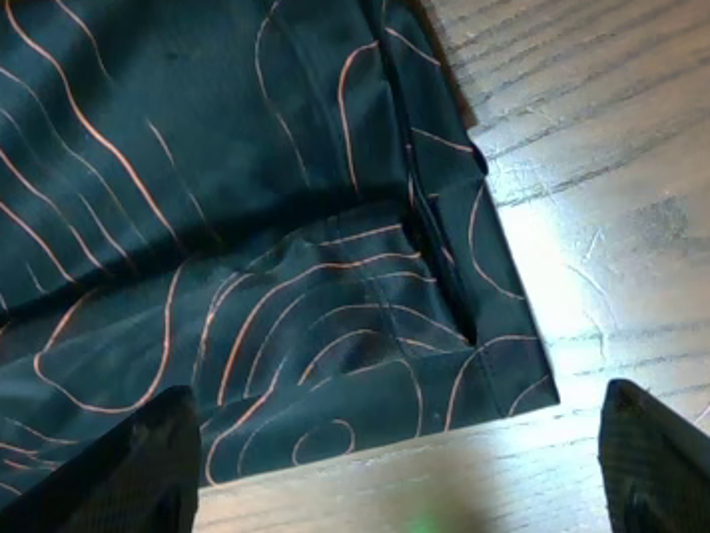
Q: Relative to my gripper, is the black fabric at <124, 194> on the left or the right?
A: Left.
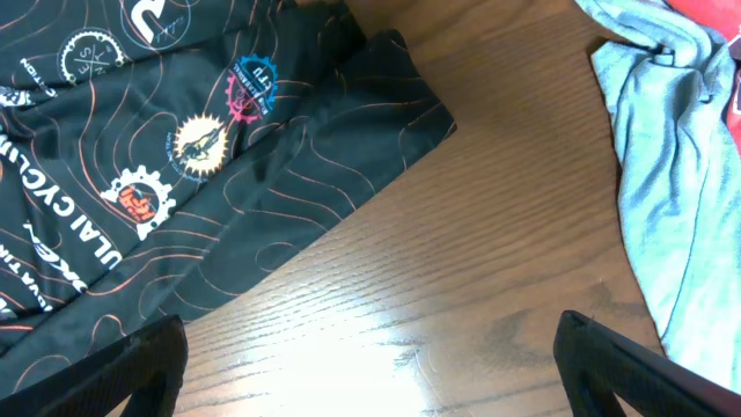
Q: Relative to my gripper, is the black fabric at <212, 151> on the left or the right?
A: Left.
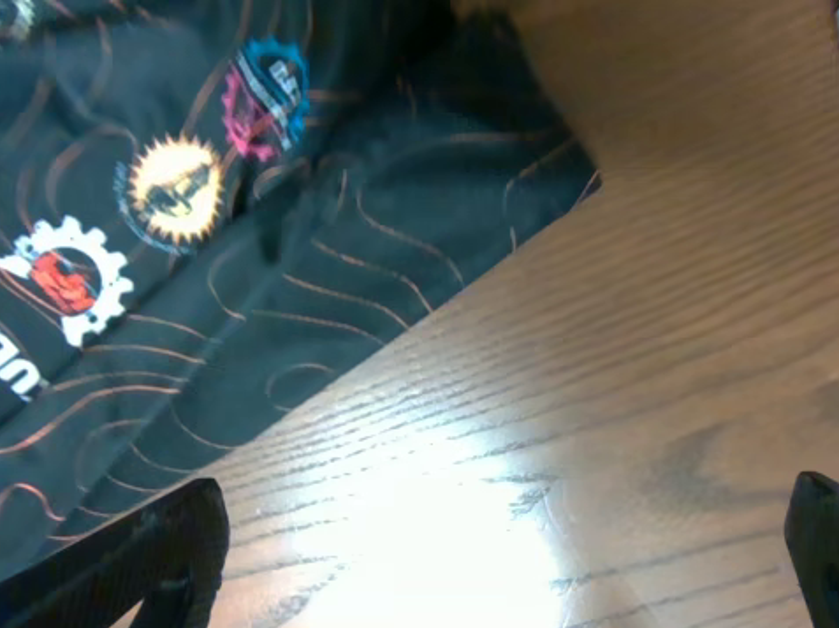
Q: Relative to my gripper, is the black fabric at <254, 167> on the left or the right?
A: Left.
